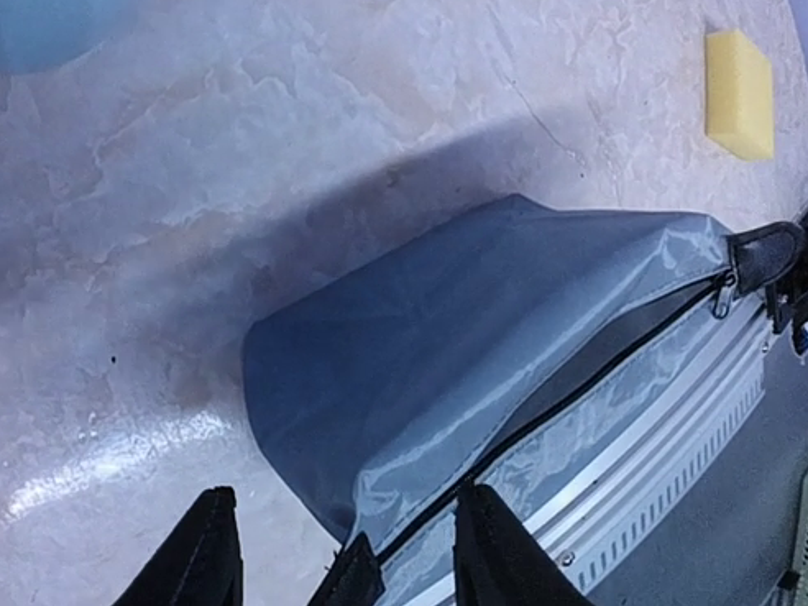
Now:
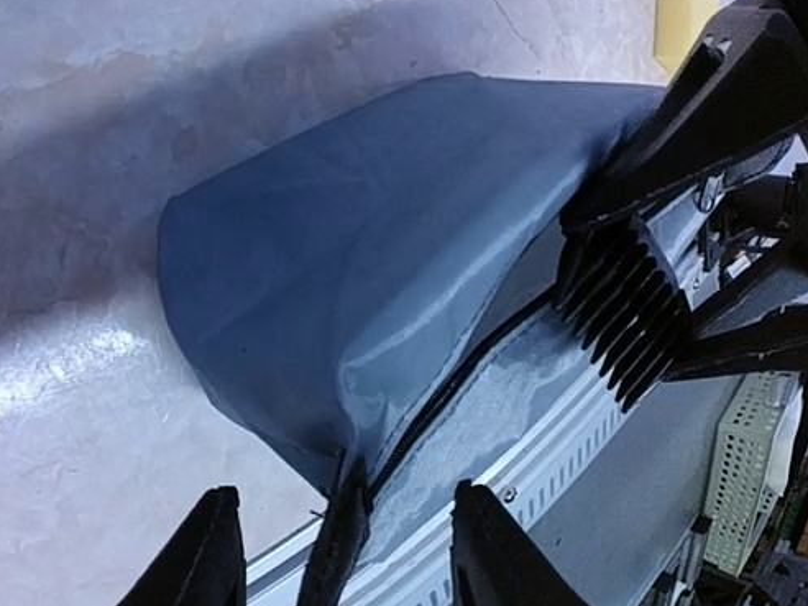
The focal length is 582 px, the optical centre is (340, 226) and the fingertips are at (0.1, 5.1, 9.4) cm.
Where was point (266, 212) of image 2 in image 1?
[323, 342]
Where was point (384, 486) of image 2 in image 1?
[394, 554]
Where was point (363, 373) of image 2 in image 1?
[378, 478]
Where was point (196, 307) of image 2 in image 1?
[269, 413]
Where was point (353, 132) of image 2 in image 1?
[403, 268]
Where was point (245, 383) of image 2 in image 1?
[299, 476]
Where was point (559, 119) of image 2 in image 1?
[573, 263]
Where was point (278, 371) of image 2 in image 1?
[318, 470]
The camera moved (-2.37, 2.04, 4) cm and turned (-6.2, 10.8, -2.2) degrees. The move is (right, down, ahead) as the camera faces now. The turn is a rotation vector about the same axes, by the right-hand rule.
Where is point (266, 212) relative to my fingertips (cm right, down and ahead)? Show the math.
Match in image 1: (323, 342)
Lens distortion: small
Corrected for the turn = (323, 342) rotated by (6.2, -10.8, 2.2) degrees = (209, 277)
Shift in y = 277 - 212 = 65 px
Pixels from centre = 277 - 226 = 51 px
Depth = (focal length * move down - pixels from centre * move ahead) / shift = (582 * 2.04 - 51 * 4) / 65 = (1187.28 - 204) / 65 = 983.28 / 65 = 15.1 cm
Right of the camera = (x - centre x) * depth / focal length = (266 - 340) * 15.1 / 582 = -1.9 cm
Down from the camera = (y - centre y) * depth / focal length = (212 - 226) * 15.1 / 582 = -0.4 cm
Offset = (right, down, depth) - fingertips = (-1.9, -0.4, 15.1) - (0.1, 5.1, 9.4) = (-2.0, -5.5, 5.7) cm
Would closing now pinch that exact spot? no
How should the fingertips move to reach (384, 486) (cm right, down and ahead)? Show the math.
Match in image 1: (394, 554)
Lens distortion: large, but it has little effect on this depth
Corrected for the turn = (394, 554) rotated by (6.2, -10.8, 2.2) degrees = (273, 476)
Shift in x = 273 - 384 = -111 px
Pixels from centre = 273 - 340 = -67 px
Depth = (focal length * move right - pixels from centre * move ahead) / shift = (582 * (-2.37) - (-67) * 4) / (-111) = (-1379.34 - (-268)) / (-111) = -1111.34 / (-111) = 10.0 cm
Right of the camera ≈ 0.8 cm
Down from the camera ≈ 4.8 cm
Offset = (right, down, depth) - fingertips = (0.8, 4.8, 10.0) - (0.1, 5.1, 9.4) = (0.7, -0.3, 0.6) cm
Would closing now pinch that exact spot? maybe
